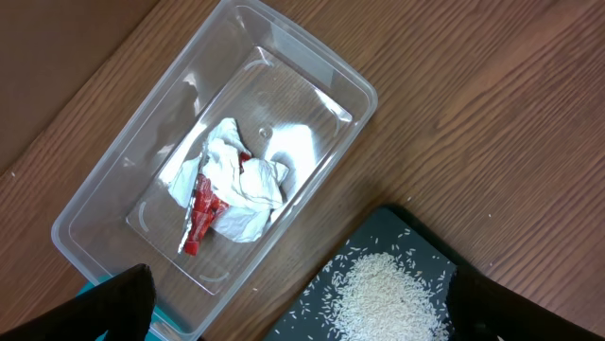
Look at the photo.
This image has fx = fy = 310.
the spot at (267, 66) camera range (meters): 0.391
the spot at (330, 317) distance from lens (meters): 0.376
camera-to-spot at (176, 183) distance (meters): 0.385
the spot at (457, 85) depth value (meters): 0.373
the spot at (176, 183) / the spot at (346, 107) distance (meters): 0.232
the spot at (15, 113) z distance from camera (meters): 0.361
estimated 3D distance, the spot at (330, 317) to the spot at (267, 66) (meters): 0.323
